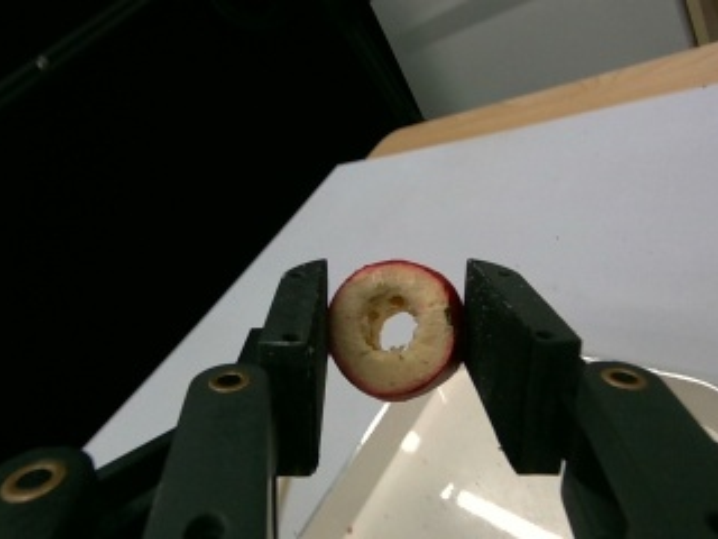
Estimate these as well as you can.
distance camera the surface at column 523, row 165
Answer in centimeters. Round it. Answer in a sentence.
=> The estimated depth of the surface at column 523, row 165 from the camera is 37 centimeters.
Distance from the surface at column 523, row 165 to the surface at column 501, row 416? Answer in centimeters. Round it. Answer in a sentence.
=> The segment joining the surface at column 501, row 416 and the surface at column 523, row 165 has a length of 32 centimeters.
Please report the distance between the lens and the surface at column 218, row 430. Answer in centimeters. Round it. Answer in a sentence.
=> In camera coordinates, the surface at column 218, row 430 has a depth of 6 centimeters.
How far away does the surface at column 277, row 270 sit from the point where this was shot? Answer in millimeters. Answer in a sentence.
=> Measured from the camera, the surface at column 277, row 270 is 506 millimeters away.
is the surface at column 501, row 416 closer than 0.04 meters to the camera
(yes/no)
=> no
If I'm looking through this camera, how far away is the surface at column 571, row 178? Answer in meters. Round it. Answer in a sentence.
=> The surface at column 571, row 178 sits 0.32 meters from the camera.
